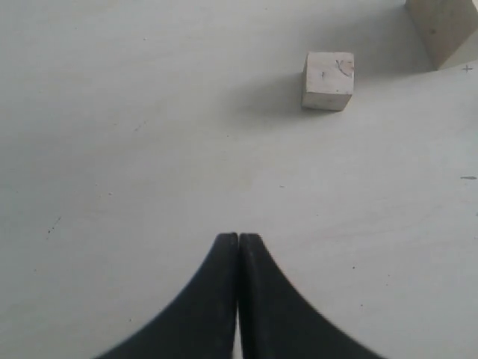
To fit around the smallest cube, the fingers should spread 0.042 meters.
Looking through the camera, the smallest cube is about 0.316 meters away.
